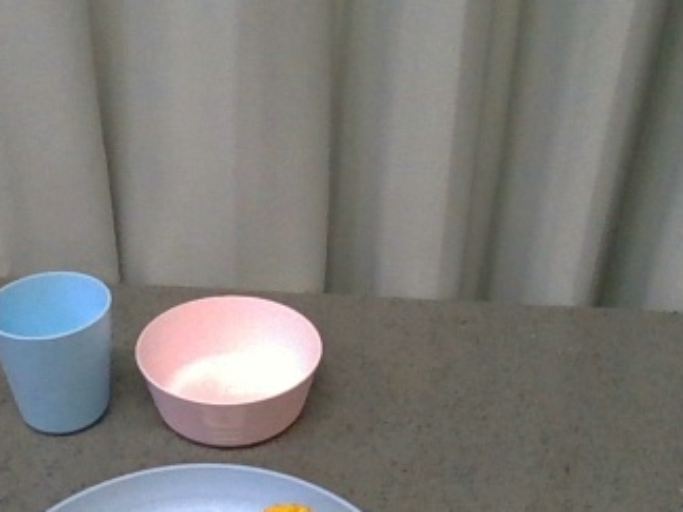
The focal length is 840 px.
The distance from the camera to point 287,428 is 53.5 centimeters.
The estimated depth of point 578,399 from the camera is 58.2 centimeters.
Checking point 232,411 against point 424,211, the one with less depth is point 232,411.
